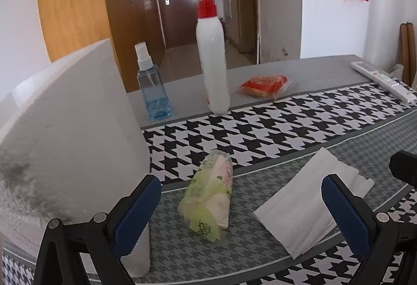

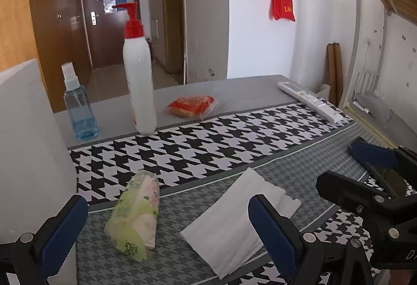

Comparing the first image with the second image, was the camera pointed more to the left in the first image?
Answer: yes
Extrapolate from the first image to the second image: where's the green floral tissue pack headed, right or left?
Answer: left
